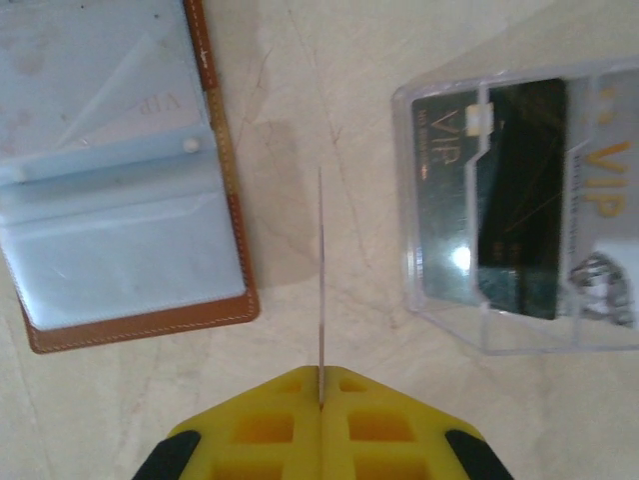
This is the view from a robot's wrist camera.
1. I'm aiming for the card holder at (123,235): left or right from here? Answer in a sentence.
With the gripper as reference, the card holder at (123,235) sits to the left.
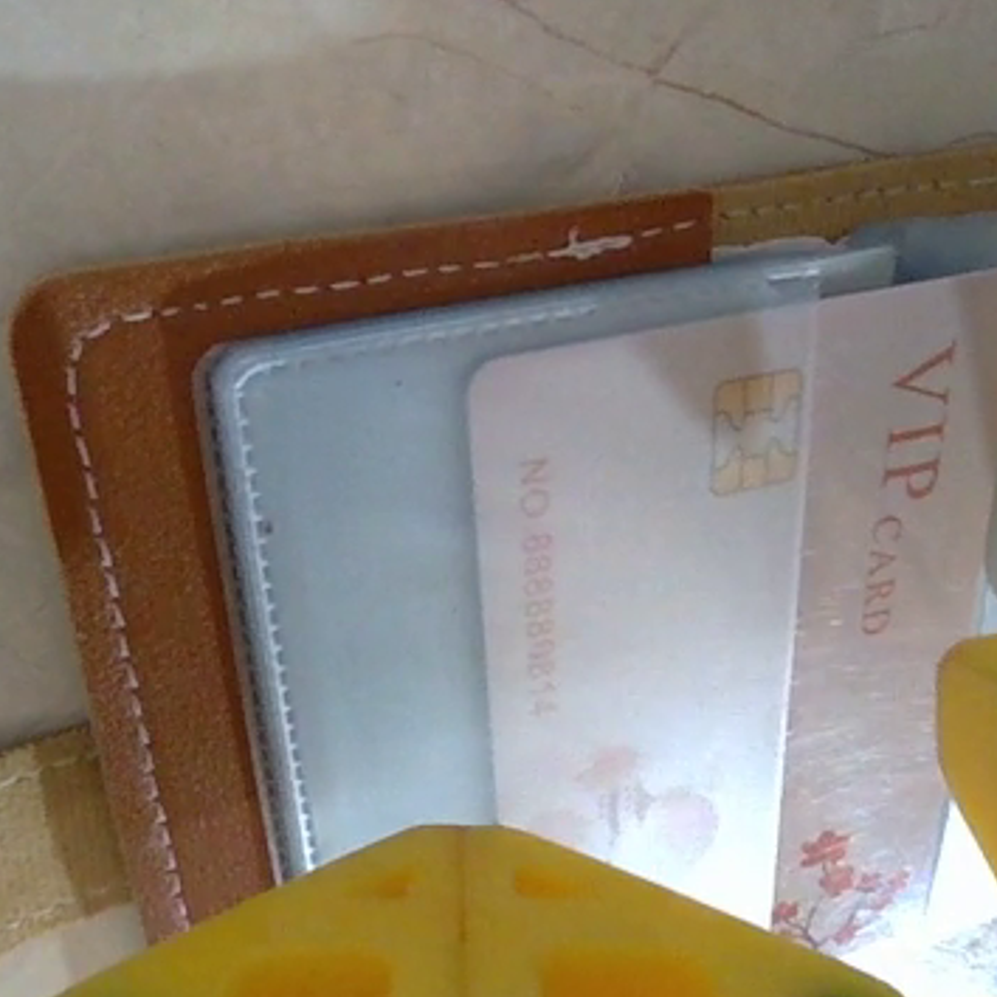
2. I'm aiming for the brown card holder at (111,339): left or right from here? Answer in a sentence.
With the gripper as reference, the brown card holder at (111,339) sits to the left.
